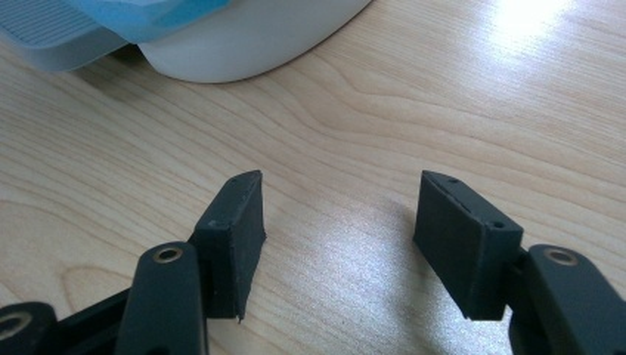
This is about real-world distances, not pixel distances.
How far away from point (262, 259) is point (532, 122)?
0.123 metres

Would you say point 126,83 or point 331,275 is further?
point 126,83

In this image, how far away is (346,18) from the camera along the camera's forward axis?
0.526 ft

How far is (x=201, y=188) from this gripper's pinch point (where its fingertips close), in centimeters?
5.0

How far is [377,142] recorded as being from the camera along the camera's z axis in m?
0.128

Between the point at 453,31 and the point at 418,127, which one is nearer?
the point at 418,127

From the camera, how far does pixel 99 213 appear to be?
0.113 m

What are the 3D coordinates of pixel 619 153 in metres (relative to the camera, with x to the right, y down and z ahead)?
(0.121, -0.009, 0.126)

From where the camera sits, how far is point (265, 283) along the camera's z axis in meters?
0.101

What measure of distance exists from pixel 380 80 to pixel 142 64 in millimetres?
112

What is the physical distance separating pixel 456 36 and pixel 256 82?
104 millimetres

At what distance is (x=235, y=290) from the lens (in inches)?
2.72

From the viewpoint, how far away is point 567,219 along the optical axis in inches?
4.41

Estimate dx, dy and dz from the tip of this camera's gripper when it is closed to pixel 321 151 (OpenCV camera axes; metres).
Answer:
(-0.005, -0.017, 0.014)

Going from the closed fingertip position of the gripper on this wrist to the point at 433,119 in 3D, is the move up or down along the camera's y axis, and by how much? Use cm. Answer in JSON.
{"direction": "up", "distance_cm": 3.1}

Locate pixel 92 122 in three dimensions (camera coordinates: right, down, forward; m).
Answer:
(-0.093, -0.023, 0.134)

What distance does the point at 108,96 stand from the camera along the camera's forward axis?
141 millimetres

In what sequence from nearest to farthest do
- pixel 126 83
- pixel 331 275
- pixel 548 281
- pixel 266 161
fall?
pixel 548 281
pixel 331 275
pixel 266 161
pixel 126 83

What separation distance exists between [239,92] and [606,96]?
16.1 centimetres

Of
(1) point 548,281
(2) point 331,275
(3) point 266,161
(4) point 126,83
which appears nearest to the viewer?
(1) point 548,281

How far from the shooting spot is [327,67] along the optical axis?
0.492 ft

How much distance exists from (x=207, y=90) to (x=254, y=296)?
0.301 feet

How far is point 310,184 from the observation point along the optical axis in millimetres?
119

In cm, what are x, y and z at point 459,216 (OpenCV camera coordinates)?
(3.4, 0.9, 7.3)

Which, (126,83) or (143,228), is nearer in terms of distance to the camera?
(143,228)

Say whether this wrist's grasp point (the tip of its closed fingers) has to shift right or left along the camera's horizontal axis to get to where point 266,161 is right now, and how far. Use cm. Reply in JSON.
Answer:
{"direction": "left", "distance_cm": 2.7}

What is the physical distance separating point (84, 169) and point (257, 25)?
0.086m
